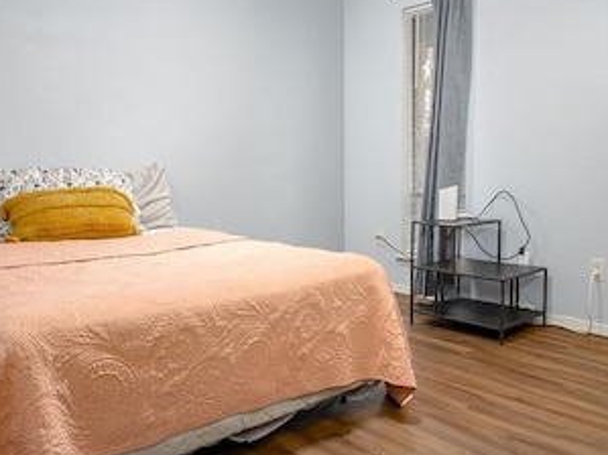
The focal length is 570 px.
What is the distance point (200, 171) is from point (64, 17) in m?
1.21

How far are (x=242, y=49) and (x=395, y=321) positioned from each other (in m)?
2.57

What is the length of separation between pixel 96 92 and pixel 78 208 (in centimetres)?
91

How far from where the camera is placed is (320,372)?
7.05 ft

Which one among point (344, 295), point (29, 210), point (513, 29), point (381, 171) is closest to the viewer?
point (344, 295)

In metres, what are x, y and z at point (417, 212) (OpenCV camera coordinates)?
(0.89, -0.12, 4.31)

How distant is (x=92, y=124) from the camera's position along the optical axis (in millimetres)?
3529

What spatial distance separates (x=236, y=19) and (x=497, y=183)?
2.13 m

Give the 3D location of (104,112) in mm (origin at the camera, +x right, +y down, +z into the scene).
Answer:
(-1178, -691, 3572)

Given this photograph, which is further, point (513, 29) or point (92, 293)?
point (513, 29)

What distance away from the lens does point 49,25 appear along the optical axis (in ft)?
11.0

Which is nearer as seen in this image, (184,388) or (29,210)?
(184,388)

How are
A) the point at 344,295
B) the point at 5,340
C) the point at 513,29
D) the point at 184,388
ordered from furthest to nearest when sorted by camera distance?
the point at 513,29
the point at 344,295
the point at 184,388
the point at 5,340

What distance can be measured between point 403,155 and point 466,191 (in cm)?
65

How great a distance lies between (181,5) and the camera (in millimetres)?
3828

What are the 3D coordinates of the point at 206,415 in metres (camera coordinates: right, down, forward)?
(-0.30, 0.60, 1.86)

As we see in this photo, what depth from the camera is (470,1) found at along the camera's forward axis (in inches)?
146

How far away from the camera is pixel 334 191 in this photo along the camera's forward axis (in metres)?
4.74

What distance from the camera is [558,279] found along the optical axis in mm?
3383

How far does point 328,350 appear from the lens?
217 centimetres

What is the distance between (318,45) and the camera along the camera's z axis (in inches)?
179

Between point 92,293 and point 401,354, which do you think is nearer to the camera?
point 92,293

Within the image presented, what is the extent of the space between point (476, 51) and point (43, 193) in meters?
2.73
